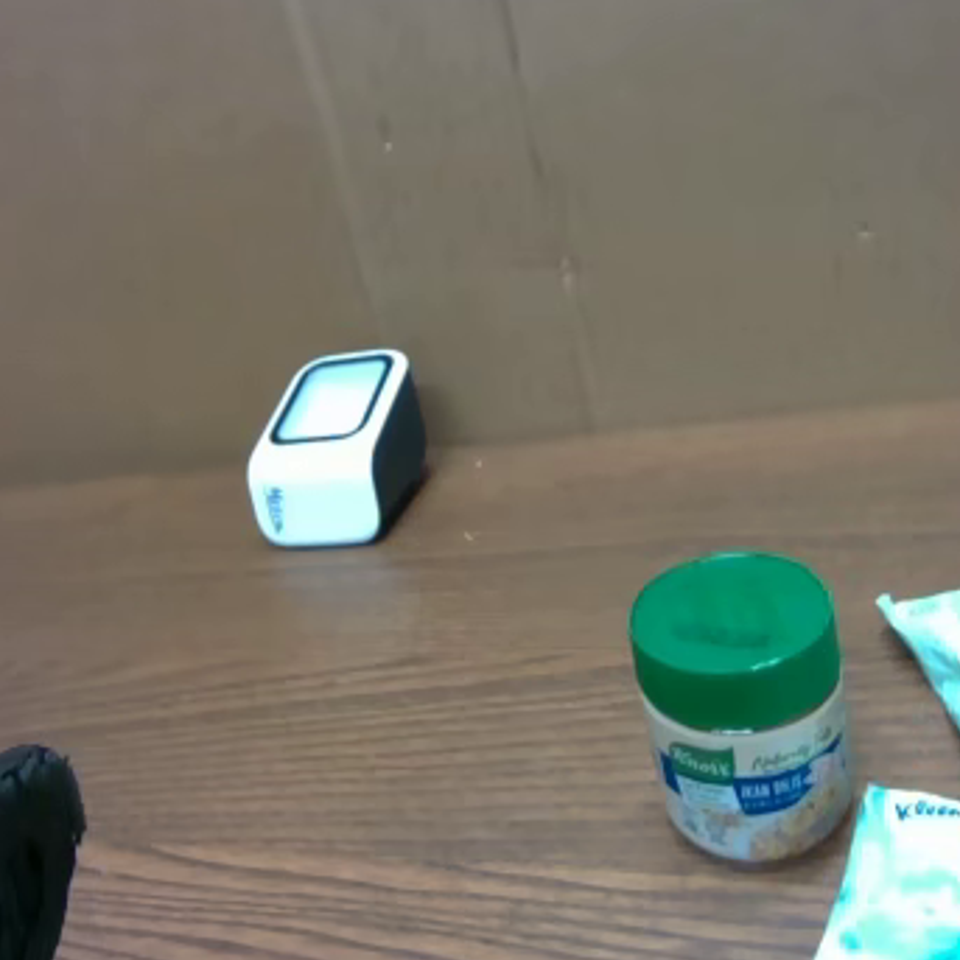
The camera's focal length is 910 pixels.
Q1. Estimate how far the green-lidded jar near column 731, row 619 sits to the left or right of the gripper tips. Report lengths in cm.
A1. right by 5.7 cm

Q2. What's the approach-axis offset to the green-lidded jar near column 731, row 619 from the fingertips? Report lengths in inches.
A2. approx. 6.6 in

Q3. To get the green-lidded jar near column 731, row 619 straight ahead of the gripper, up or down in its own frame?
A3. down

